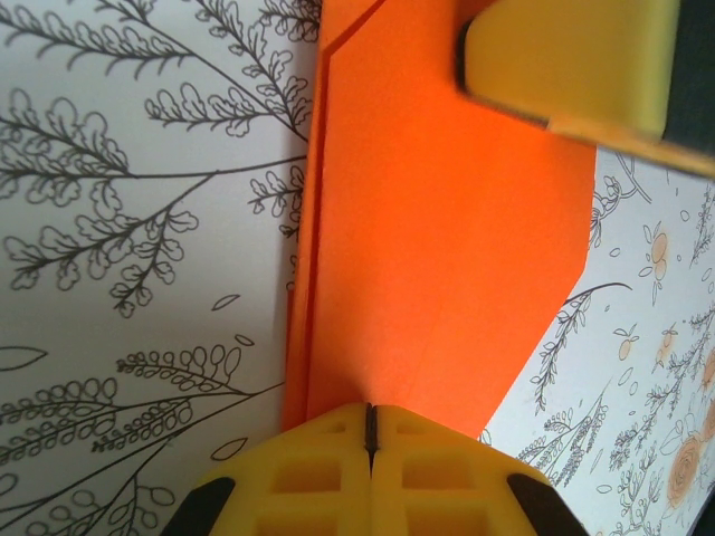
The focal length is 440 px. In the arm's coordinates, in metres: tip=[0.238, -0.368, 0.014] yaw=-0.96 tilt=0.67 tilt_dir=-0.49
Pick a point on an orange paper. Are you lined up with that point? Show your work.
Orange paper: pixel (448, 207)
Where the gripper would land if lowered vertically: (363, 423)
Error right in the image: about 0.023 m
Error up in the image: about 0.046 m
Image right, in the arm's axes = (cos(yaw), sin(yaw)) = (cos(-0.96), sin(-0.96)) = (0.574, -0.819)
Image up, in the arm's axes = (-sin(yaw), cos(yaw)) = (0.819, 0.574)
Move = error right * image right + error up * image up = 0.023 * (0.574, -0.819) + 0.046 * (0.819, 0.574) = (0.051, 0.008) m
Goal = tip + move = (0.238, -0.368) + (0.051, 0.008) = (0.289, -0.360) m
Distance to move = sqrt(0.051^2 + 0.008^2) = 0.052 m
Lined up (within 0.02 m)? 0.052 >= 0.02, so no
